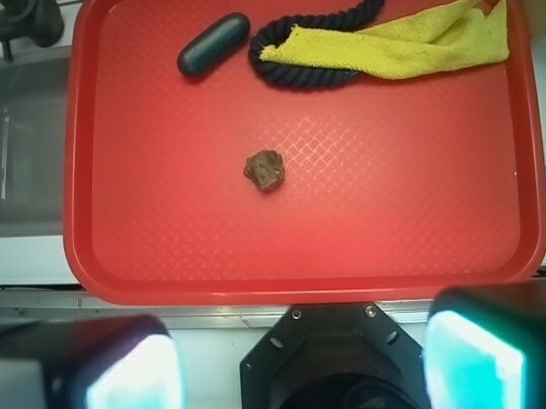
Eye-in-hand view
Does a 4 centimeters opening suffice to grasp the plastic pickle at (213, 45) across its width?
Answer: yep
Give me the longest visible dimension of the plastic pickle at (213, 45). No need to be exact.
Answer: 7 centimeters
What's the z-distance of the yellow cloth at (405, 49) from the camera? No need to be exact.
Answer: 28 centimeters
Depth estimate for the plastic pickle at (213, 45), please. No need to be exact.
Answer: 28 centimeters
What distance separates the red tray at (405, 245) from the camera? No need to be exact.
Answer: 29 centimeters
